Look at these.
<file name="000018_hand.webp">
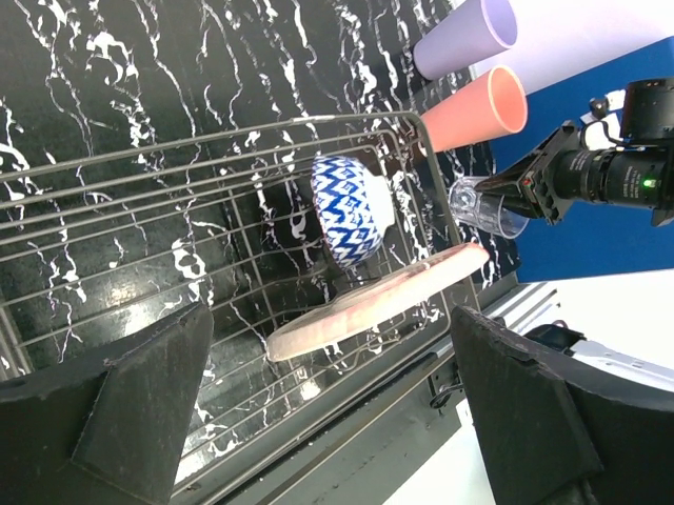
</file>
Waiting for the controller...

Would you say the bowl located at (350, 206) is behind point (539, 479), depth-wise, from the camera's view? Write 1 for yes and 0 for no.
1
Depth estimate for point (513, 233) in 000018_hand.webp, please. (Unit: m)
approx. 0.544 m
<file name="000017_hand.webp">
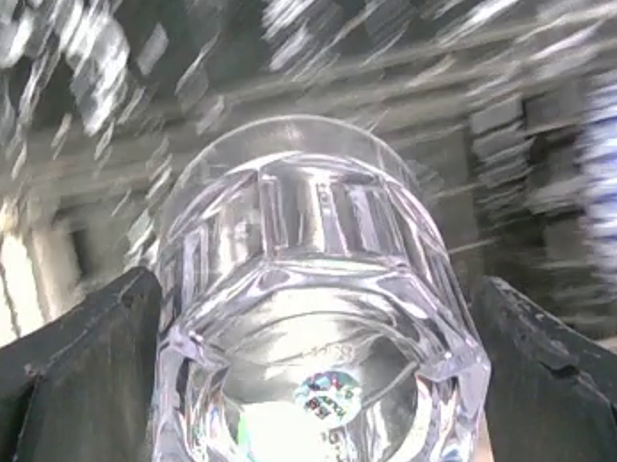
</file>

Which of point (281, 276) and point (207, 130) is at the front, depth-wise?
point (281, 276)
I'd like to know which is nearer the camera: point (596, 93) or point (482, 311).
point (482, 311)
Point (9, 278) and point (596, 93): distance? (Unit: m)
approx. 0.275 m
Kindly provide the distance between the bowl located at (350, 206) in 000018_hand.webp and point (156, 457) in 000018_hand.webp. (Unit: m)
approx. 0.277 m
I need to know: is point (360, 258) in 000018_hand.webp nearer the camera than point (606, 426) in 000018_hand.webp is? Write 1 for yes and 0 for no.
0
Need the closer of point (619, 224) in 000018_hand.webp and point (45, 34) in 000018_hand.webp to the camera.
point (45, 34) in 000018_hand.webp
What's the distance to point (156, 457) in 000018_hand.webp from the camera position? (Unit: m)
approx. 0.101 m
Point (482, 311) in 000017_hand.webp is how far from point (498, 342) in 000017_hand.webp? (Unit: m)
approx. 0.013 m
